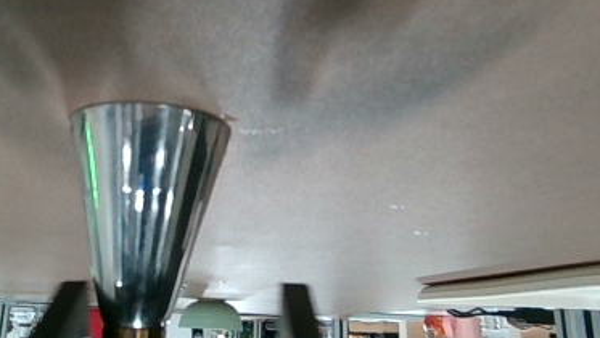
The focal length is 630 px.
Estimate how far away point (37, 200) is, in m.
0.26
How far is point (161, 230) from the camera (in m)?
0.14
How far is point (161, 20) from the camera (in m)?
0.10
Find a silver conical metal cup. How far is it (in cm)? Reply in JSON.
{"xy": [148, 156], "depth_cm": 14.4}
